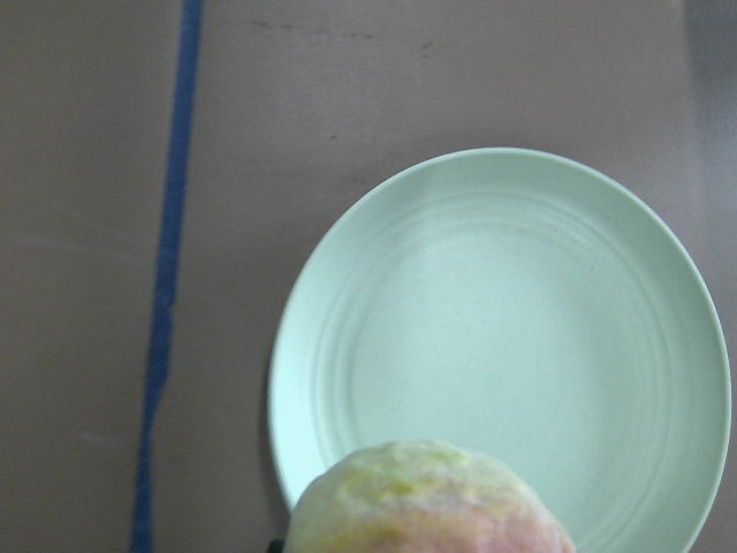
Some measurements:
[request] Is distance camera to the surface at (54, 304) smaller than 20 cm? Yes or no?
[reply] no
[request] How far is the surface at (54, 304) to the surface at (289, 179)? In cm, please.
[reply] 12.1 cm
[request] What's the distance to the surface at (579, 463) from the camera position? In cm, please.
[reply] 26.5 cm
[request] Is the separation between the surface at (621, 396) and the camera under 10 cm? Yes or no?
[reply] no
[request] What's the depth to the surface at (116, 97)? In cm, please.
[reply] 25.3 cm
